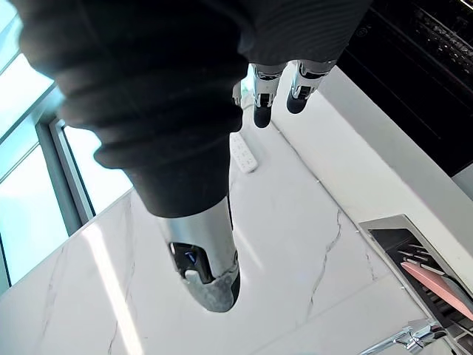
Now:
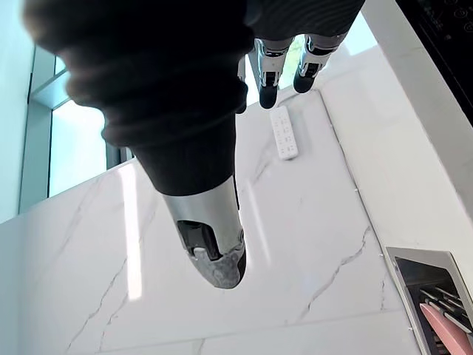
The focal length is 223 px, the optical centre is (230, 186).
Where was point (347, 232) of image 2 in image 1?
[322, 220]
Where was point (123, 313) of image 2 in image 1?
out of view
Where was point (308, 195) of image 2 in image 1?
[278, 198]
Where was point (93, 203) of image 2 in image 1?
[65, 275]
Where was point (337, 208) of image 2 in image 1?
[307, 202]
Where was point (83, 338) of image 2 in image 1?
out of view
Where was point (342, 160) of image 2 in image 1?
[297, 158]
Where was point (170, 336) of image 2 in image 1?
out of view
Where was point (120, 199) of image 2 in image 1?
[93, 261]
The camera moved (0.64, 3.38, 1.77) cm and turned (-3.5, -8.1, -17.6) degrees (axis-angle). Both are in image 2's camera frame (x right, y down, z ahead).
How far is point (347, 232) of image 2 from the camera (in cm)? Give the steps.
In image 1: (322, 220)
Lens distortion: small
Corrected for the turn = (322, 220) rotated by (3.5, 8.1, 17.6) degrees = (346, 241)
Disparity in y = 241 - 232 = 9 px, too small to triangulate
Depth by eye ≈ 72.9 cm
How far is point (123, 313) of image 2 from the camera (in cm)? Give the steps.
In image 1: out of view, so can't triangulate
Depth by eye ≈ 97.2 cm
